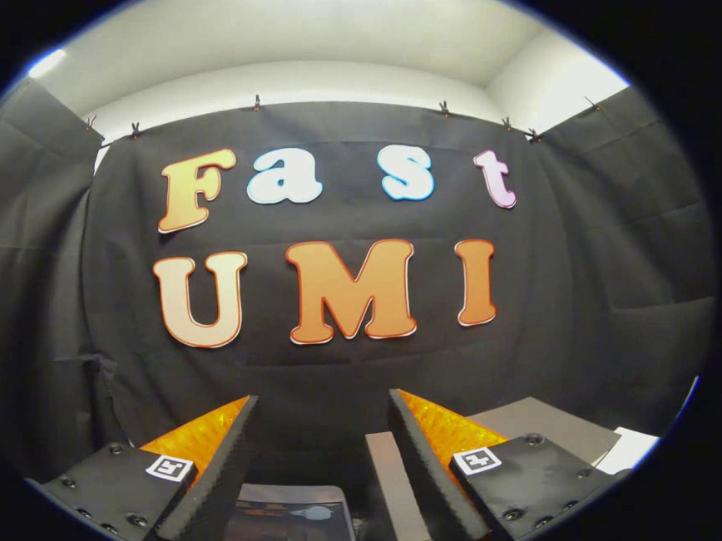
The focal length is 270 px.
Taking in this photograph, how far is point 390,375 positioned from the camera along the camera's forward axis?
794 millimetres

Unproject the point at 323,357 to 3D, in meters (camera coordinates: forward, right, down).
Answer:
(0.774, -0.106, 0.300)

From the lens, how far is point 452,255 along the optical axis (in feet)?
3.07

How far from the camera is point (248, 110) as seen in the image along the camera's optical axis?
1.04 m

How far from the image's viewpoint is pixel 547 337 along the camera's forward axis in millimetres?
935

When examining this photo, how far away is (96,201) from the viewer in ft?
2.50

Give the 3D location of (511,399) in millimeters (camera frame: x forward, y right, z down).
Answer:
(854, 627, 562)

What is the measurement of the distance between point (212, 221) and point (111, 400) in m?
0.90

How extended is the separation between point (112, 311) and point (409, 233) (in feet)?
3.76

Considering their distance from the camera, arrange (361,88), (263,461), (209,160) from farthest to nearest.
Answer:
(361,88), (209,160), (263,461)

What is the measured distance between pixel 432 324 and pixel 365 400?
35.4cm

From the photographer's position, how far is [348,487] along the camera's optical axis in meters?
0.68

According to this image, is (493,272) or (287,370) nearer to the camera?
(287,370)

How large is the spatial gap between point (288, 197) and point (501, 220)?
855 mm

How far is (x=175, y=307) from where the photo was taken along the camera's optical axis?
74.2 centimetres

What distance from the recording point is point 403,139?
1077 millimetres

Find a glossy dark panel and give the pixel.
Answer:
(286, 523)
